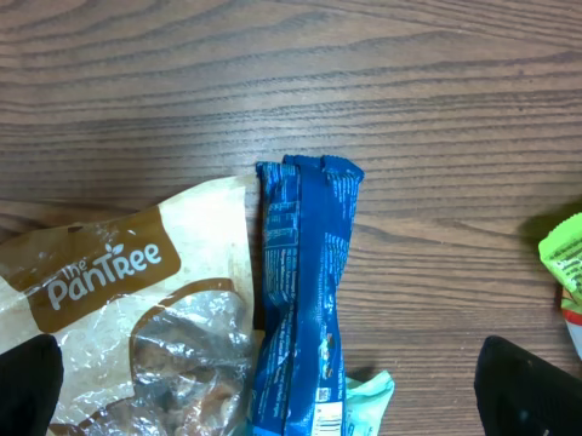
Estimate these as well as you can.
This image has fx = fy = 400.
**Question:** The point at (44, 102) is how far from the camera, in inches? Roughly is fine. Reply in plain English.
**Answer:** The camera sees the point at (44, 102) at a depth of 8 inches.

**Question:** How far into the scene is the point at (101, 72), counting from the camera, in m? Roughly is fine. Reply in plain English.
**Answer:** The camera sees the point at (101, 72) at a depth of 0.21 meters.

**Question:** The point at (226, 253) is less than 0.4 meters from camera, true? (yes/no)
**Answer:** Yes

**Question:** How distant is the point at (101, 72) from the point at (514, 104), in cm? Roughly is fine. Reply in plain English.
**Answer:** Taking depth into account, the point at (514, 104) and the point at (101, 72) are 26 centimeters apart.

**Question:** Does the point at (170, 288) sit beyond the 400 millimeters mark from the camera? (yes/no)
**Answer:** No

